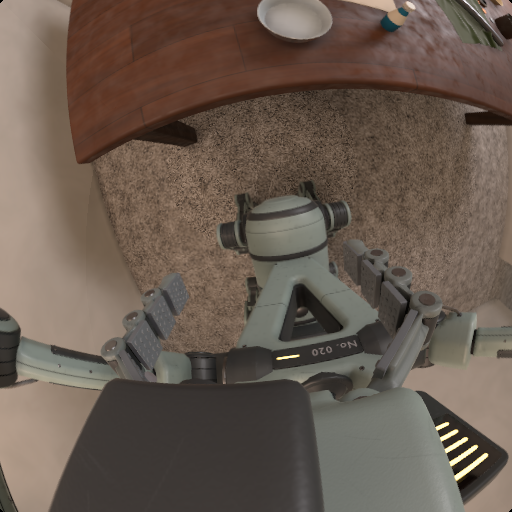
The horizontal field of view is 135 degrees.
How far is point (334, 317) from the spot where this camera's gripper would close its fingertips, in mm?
310

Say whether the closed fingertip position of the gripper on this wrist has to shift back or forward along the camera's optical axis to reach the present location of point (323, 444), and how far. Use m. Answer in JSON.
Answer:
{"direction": "back", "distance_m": 0.122}

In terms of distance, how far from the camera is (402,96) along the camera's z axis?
0.840 m

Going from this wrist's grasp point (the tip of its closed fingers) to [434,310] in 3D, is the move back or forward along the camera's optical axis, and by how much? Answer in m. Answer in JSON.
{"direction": "back", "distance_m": 0.088}

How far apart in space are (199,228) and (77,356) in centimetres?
109.0

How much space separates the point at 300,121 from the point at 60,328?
159.2 cm

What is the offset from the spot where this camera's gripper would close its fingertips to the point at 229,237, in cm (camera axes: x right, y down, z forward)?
(-8.9, -7.0, 54.7)

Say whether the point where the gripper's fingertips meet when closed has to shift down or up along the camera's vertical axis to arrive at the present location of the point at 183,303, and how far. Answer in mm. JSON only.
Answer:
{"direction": "down", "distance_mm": 23}

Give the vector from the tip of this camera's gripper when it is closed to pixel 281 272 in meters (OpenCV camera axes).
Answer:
(0.064, 0.033, 0.421)

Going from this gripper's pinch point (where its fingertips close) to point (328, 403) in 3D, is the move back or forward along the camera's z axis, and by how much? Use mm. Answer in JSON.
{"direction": "back", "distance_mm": 111}

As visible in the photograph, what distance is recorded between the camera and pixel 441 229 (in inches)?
45.94

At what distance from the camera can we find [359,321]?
0.343 meters

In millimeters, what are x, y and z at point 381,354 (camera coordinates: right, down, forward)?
(189, 148, 265)

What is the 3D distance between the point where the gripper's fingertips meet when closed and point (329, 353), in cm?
23.2

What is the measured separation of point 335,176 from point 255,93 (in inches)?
34.19

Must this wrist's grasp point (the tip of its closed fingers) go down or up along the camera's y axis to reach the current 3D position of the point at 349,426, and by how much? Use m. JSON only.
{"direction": "down", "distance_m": 0.021}

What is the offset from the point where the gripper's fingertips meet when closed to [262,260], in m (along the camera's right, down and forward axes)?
(0.016, 0.003, 0.503)

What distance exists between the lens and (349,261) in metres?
0.131

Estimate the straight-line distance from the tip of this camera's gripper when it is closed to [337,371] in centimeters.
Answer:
23.0

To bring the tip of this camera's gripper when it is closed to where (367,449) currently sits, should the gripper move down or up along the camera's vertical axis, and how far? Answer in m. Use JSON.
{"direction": "down", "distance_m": 0.023}
